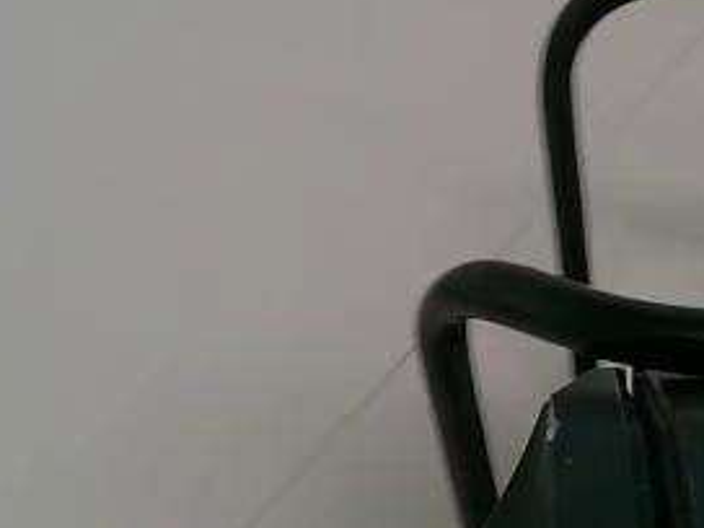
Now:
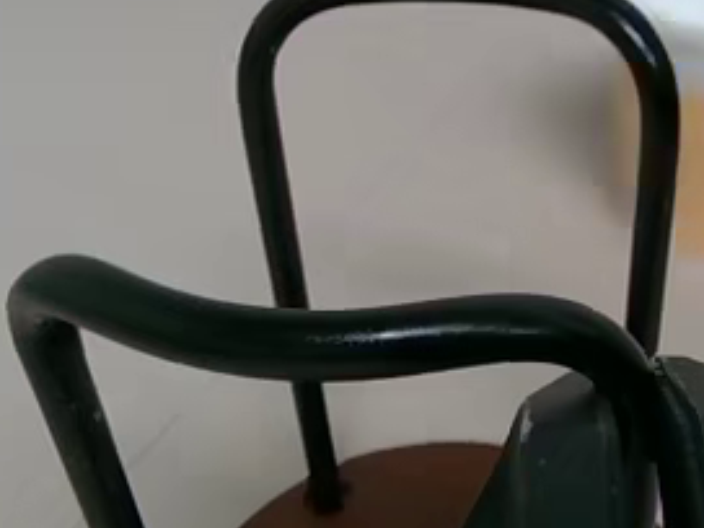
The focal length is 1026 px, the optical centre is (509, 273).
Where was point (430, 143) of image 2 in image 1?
out of view
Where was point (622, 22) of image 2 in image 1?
moved
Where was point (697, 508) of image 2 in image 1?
on the gripper
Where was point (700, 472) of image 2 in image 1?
on the gripper
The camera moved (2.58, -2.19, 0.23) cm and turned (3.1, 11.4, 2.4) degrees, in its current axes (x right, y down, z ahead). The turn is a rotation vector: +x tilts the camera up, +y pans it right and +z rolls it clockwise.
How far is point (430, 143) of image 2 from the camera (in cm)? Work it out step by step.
Match in image 1: out of view, so can't triangulate
Depth ≈ 36.6 cm
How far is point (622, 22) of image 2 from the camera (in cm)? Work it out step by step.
Match in image 1: it moved, so can't triangulate
Depth ≈ 11.9 cm
